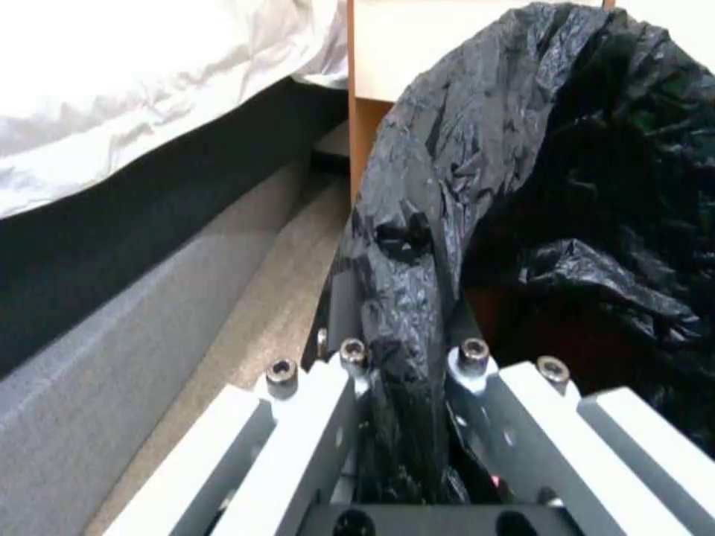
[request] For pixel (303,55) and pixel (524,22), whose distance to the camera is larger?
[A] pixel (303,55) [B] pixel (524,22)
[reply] [A] pixel (303,55)
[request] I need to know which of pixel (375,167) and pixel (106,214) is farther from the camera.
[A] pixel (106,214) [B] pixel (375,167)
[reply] [A] pixel (106,214)
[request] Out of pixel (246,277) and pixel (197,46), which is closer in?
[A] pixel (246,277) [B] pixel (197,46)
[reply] [B] pixel (197,46)
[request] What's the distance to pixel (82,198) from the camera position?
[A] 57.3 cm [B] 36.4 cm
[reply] [B] 36.4 cm
